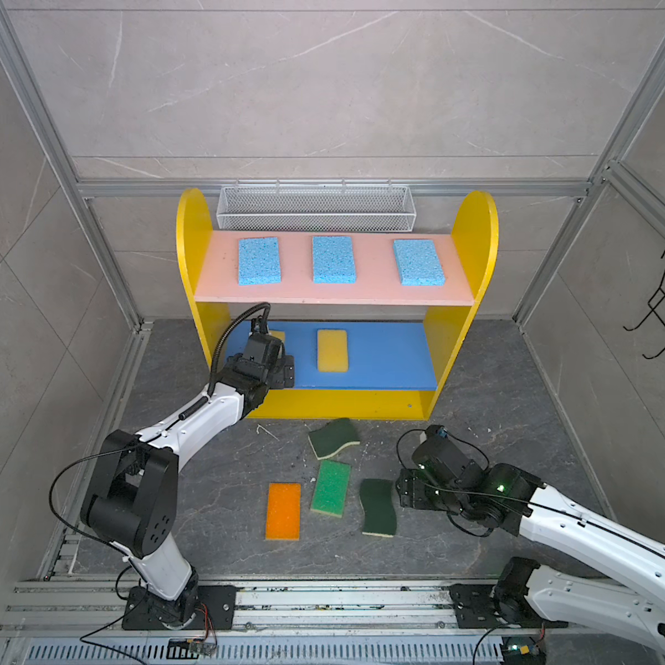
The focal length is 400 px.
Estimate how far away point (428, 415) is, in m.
0.995
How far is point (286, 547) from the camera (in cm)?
82.2
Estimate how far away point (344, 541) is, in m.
0.830
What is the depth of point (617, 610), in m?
0.521
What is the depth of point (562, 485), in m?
0.903
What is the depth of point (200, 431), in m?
0.552
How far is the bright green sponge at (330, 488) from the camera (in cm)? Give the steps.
Edge pixels: (325, 514), (336, 461)
Real span ~ 11.5 cm
Apparent span = sqrt((336 - 325)**2 + (514 - 461)**2) = 54 px
Depth = focal length * real span / apparent span = 400 * 11.5 / 54 = 85.2 cm
